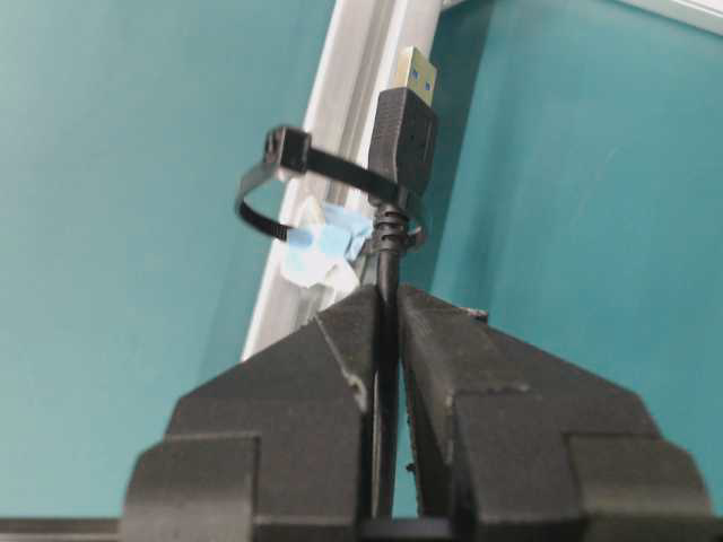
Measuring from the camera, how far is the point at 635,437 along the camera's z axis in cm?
7.2

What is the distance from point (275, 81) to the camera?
9.14 inches

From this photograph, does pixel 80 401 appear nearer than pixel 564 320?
Yes

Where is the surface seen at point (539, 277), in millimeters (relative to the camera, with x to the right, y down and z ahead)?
(58, -1, 232)

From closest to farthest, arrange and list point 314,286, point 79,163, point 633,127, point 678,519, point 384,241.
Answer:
1. point 678,519
2. point 384,241
3. point 314,286
4. point 79,163
5. point 633,127

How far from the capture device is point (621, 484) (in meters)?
0.067

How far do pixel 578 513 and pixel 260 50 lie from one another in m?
0.200

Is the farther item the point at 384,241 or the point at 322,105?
the point at 322,105

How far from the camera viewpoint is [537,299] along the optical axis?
231 millimetres

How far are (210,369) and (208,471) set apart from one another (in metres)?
0.146

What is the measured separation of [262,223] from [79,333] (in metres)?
0.072

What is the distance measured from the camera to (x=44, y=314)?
8.15 inches

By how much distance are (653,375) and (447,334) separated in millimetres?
151

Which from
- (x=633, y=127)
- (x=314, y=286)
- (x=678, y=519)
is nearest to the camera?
(x=678, y=519)

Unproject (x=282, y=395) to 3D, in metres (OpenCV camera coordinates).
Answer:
(-0.008, 0.012, 0.080)

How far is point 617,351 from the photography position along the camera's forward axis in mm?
232

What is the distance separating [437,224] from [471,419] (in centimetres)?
15.8

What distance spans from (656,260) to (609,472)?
0.189 metres

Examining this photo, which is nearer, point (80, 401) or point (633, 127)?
point (80, 401)

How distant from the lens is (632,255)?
23.9cm

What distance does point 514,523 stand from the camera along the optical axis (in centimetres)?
6.4

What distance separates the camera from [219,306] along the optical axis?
21.5cm

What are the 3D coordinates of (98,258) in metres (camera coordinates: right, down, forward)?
(-0.075, -0.007, 0.212)
